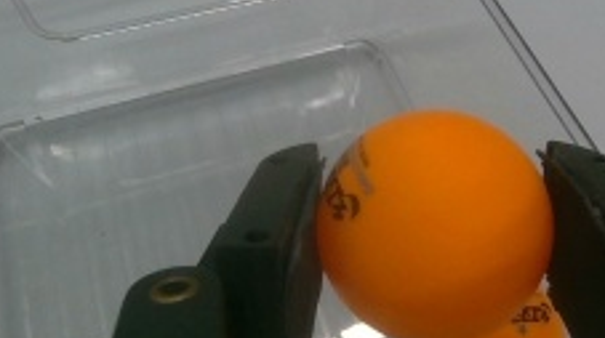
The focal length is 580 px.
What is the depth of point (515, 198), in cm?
7.8
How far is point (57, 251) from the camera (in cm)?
19.1
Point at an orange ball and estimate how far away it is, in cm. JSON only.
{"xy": [433, 206], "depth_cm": 7.4}
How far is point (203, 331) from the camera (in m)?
0.06
